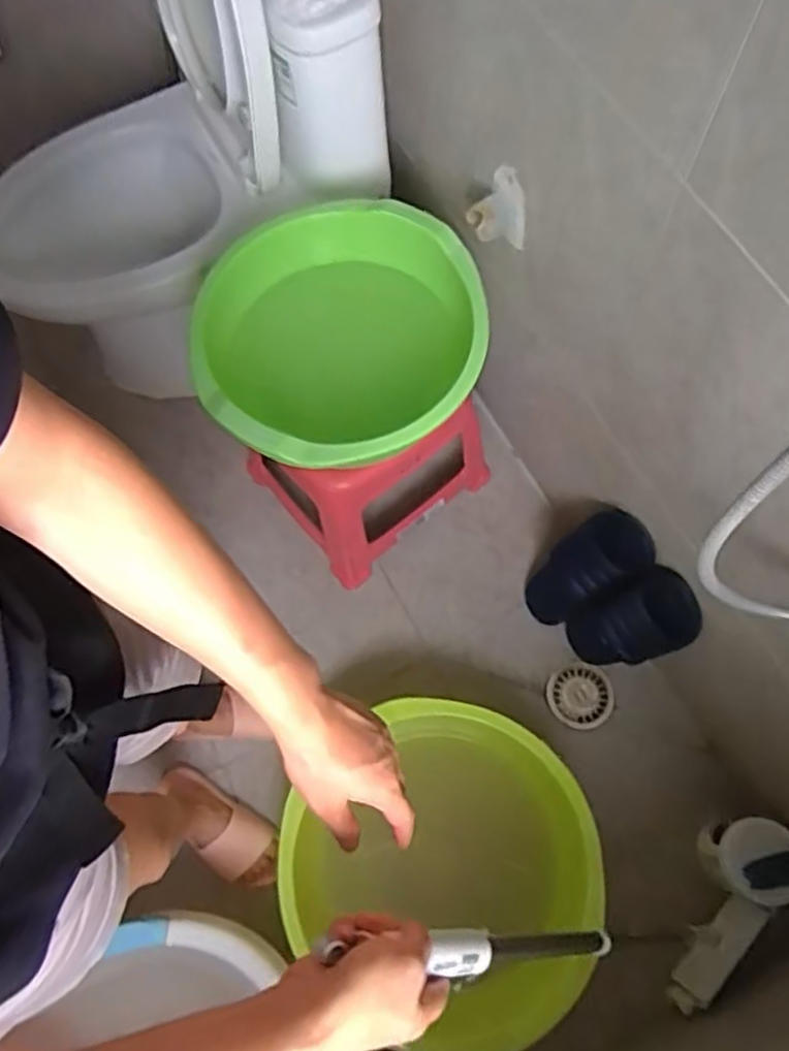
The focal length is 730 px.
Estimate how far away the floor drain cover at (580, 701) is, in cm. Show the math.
Endpoints: (544, 697), (615, 697)
Real size ≈ 12.5 cm
Apparent size = 615 - 544 = 71 px
Depth = focal length × real size / apparent size = 730 × 12.5 / 71 = 128.5 cm
